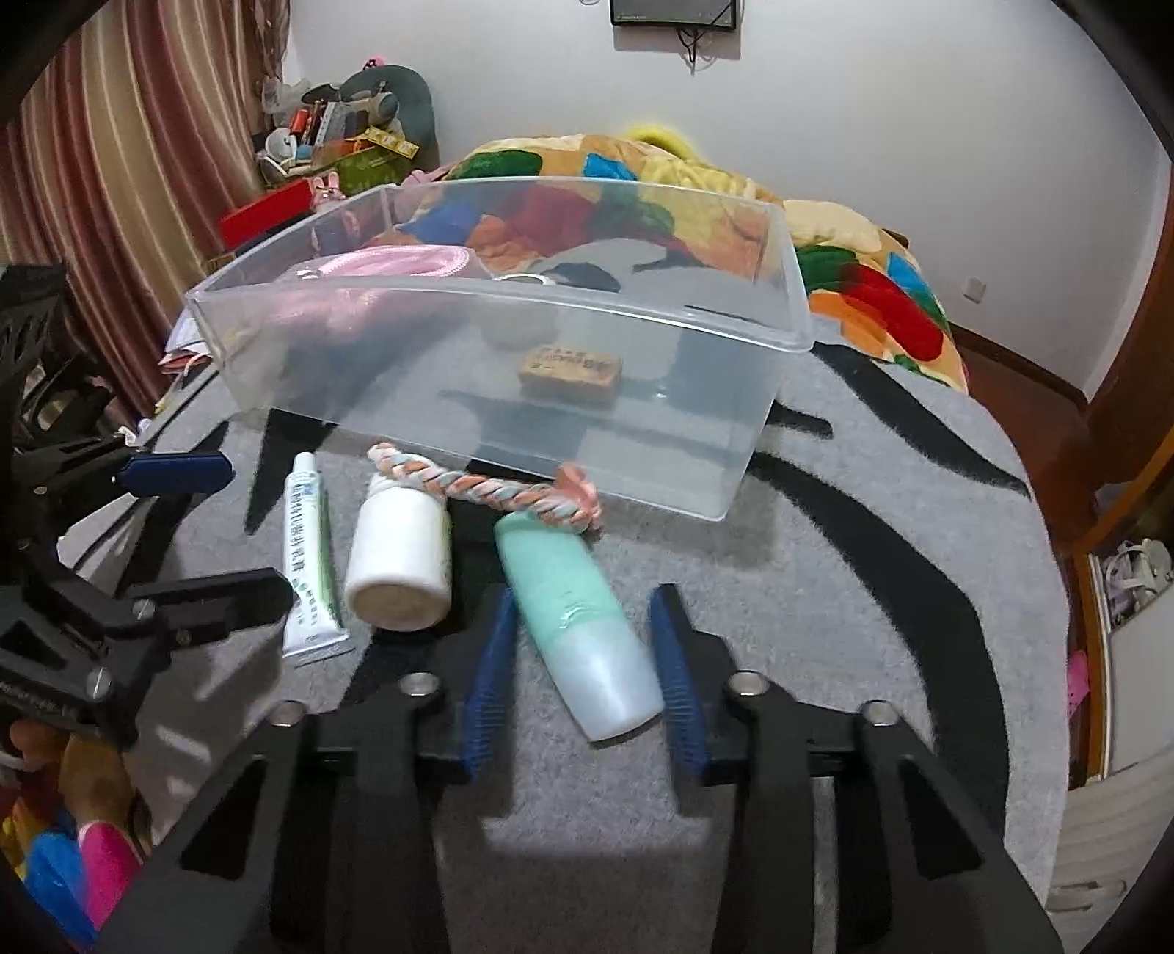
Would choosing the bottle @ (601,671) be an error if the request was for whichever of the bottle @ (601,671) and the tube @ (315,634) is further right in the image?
No.

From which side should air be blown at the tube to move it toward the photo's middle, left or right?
Left.

